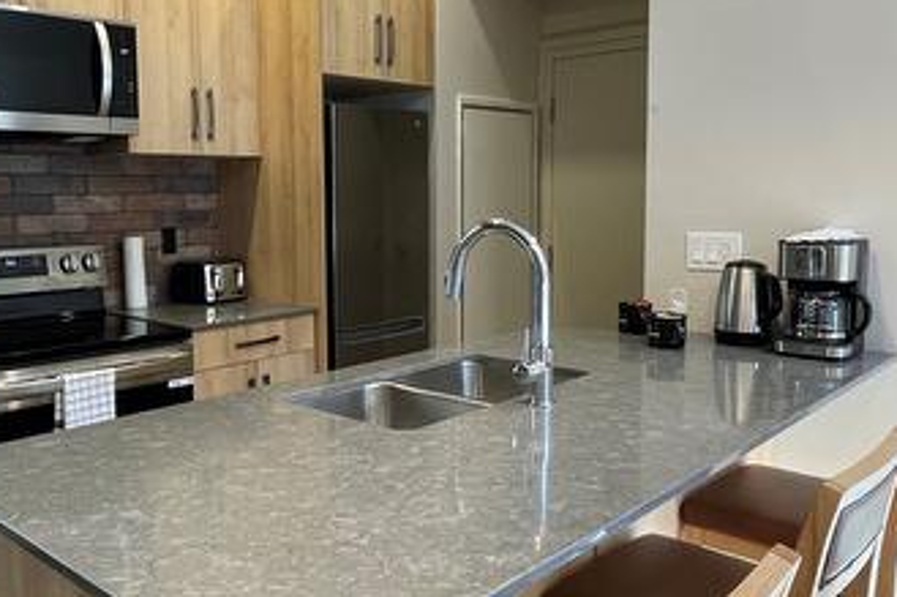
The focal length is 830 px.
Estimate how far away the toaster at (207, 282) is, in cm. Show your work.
Endpoints: (167, 282), (246, 282)
Actual size ~ 33.0 cm
Size in pixels = 246 - 167 = 79 px
Depth = focal length * actual size / size in pixels = 830 * 33.0 / 79 = 346.7 cm
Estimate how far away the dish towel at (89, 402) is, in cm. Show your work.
Endpoints: (56, 399), (116, 399)
Actual size ~ 18.6 cm
Size in pixels = 116 - 56 = 60 px
Depth = focal length * actual size / size in pixels = 830 * 18.6 / 60 = 257.3 cm
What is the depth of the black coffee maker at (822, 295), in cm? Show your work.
Endpoints: (822, 230), (822, 360)
Actual size ~ 33.6 cm
Size in pixels = 360 - 230 = 130 px
Depth = focal length * actual size / size in pixels = 830 * 33.6 / 130 = 214.5 cm
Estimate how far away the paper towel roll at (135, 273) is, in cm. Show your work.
Endpoints: (132, 235), (137, 311)
Actual size ~ 30.8 cm
Size in pixels = sqrt((137 - 132)**2 + (311 - 235)**2) = 76 px
Depth = focal length * actual size / size in pixels = 830 * 30.8 / 76 = 336.4 cm
